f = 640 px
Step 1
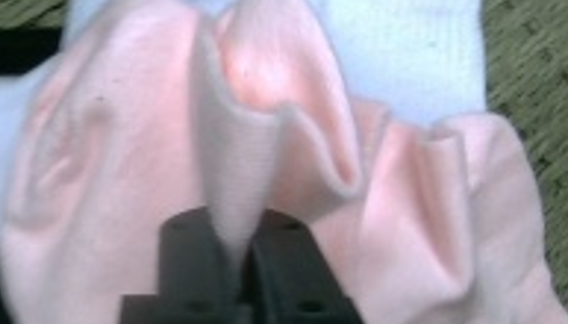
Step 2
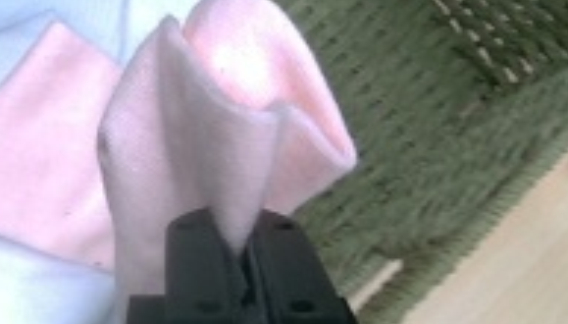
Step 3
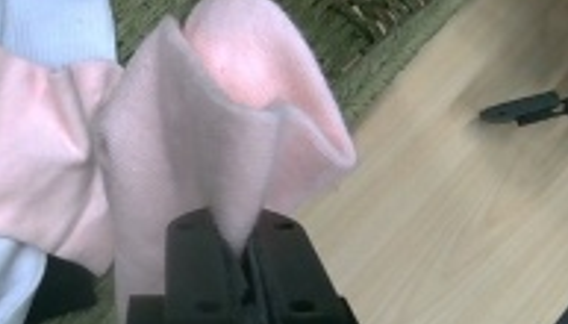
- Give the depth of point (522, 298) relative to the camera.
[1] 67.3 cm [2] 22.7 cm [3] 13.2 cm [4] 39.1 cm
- 4
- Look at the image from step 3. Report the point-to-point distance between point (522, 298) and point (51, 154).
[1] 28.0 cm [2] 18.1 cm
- 1
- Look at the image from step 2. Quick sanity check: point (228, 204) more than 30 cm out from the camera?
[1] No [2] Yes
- 1
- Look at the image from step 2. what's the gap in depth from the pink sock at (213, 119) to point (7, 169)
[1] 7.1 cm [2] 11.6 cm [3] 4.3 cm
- 2
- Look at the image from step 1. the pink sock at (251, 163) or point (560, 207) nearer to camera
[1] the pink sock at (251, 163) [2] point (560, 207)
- 1
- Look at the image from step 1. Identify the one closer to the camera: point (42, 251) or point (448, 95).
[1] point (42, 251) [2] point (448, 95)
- 1
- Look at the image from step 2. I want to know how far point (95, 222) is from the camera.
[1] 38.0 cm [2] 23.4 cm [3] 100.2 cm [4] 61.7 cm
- 2
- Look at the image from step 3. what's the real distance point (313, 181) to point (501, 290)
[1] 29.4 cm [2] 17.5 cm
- 1
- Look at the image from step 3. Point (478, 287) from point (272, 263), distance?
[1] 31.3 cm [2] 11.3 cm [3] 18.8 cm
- 1
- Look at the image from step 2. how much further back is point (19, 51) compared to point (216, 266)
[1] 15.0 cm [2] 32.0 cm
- 1
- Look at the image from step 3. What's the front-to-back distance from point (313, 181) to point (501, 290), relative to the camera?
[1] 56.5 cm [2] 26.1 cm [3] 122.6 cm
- 2
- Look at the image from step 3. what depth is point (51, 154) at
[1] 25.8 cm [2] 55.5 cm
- 1
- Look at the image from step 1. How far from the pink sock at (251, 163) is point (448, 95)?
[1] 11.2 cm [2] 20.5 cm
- 1
